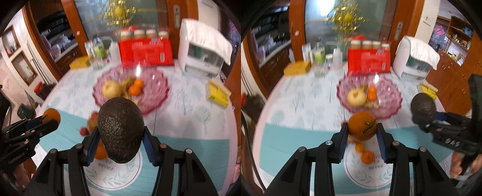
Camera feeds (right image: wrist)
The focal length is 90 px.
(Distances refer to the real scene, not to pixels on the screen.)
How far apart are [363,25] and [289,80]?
1.952 feet

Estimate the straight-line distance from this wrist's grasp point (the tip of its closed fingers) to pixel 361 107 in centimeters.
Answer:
23.3

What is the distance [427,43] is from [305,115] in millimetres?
969

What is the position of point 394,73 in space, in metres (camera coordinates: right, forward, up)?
(0.240, 0.616, 0.206)

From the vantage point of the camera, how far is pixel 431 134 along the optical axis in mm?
348

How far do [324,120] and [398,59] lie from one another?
561 mm

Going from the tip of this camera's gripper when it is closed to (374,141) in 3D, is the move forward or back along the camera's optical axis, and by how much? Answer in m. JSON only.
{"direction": "forward", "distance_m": 0.179}

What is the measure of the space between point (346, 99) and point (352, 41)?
1.055ft

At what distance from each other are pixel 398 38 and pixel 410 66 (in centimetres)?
24.6

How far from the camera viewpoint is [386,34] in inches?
20.29

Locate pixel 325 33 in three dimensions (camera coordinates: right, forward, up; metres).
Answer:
(-0.246, 0.470, 0.476)

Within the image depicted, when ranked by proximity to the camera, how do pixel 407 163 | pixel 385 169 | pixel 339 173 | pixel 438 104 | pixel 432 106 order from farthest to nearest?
pixel 438 104 > pixel 385 169 > pixel 339 173 > pixel 432 106 > pixel 407 163

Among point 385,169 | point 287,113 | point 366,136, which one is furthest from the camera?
point 287,113

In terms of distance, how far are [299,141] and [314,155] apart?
0.958ft

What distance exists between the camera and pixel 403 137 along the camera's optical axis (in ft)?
1.086

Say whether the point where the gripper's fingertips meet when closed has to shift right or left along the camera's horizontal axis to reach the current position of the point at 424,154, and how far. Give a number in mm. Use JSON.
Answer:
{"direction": "right", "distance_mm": 52}

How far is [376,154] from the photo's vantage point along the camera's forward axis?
281 mm

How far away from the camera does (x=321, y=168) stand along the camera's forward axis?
4.5 cm

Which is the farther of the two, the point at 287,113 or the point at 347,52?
the point at 347,52

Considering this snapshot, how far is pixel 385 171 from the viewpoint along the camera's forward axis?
243 millimetres

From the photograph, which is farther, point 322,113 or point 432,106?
point 322,113

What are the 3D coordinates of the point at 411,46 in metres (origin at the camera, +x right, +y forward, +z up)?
(0.271, 0.376, 0.303)

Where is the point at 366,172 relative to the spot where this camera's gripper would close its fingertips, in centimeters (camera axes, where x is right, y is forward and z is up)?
(1.6, 10.6, -19.3)

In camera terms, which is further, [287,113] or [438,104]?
[438,104]

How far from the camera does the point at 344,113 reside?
0.367 metres

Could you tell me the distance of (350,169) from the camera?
0.781ft

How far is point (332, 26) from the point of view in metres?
0.443
